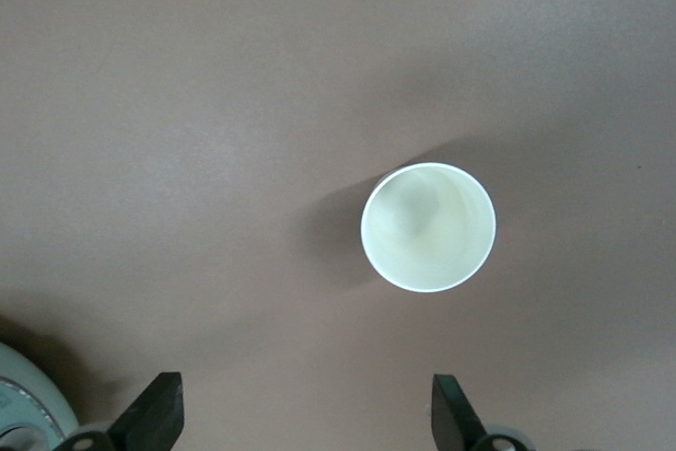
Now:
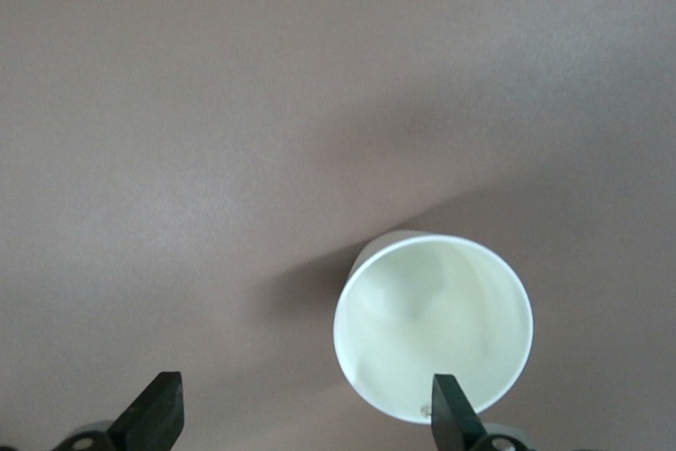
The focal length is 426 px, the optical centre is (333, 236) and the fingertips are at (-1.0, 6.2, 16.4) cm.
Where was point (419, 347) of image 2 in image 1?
[421, 253]
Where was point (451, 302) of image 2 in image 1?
[443, 221]
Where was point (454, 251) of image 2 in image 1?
[444, 177]
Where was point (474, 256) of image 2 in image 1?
[459, 180]
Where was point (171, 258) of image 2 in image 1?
[232, 189]
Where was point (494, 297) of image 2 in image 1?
[473, 211]
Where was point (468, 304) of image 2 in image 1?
[456, 220]
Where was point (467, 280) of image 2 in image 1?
[456, 202]
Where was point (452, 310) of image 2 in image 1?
[444, 227]
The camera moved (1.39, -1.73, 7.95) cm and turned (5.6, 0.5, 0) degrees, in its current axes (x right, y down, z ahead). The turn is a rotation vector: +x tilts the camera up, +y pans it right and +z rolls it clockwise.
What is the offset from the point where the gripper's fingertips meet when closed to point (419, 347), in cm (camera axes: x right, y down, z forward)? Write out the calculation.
Same point in image 1: (421, 253)
Lens distortion: small
With the camera's turn undone = (421, 253) rotated by (-5.6, -0.5, 0) degrees = (418, 295)
Parallax in y = 295 - 347 = -52 px
Pixels from centre = 295 - 236 = 59 px
Depth = (focal length * move down - pixels from centre * move ahead) / parallax = (426 * (-1.73) - 59 * 7.95) / (-52) = (-736.98 - 469.05) / (-52) = -1206.03 / (-52) = 23.2 cm
Right of the camera = (x - centre x) * depth / focal length = (419 - 333) * 23.2 / 426 = 4.7 cm
Down from the camera = (y - centre y) * depth / focal length = (347 - 236) * 23.2 / 426 = 6.0 cm
Offset = (right, down, depth) - fingertips = (4.7, 6.0, 23.2) - (-1.0, 6.2, 16.4) = (5.7, -0.2, 6.8) cm
Would closing now pinch that exact spot? no
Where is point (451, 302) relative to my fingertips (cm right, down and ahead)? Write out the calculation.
Same point in image 1: (443, 221)
Lens distortion: small
With the camera's turn undone = (443, 221) rotated by (-5.6, -0.5, 0) degrees = (439, 263)
Parallax in y = 263 - 302 = -39 px
Pixels from centre = 263 - 236 = 27 px
Depth = (focal length * move down - pixels from centre * move ahead) / parallax = (426 * (-1.73) - 27 * 7.95) / (-39) = (-736.98 - 214.65) / (-39) = -951.63 / (-39) = 24.4 cm
Right of the camera = (x - centre x) * depth / focal length = (451 - 333) * 24.4 / 426 = 6.8 cm
Down from the camera = (y - centre y) * depth / focal length = (302 - 236) * 24.4 / 426 = 3.8 cm
Offset = (right, down, depth) - fingertips = (6.8, 3.8, 24.4) - (-1.0, 6.2, 16.4) = (7.8, -2.4, 8.0) cm
Would closing now pinch that exact spot? no
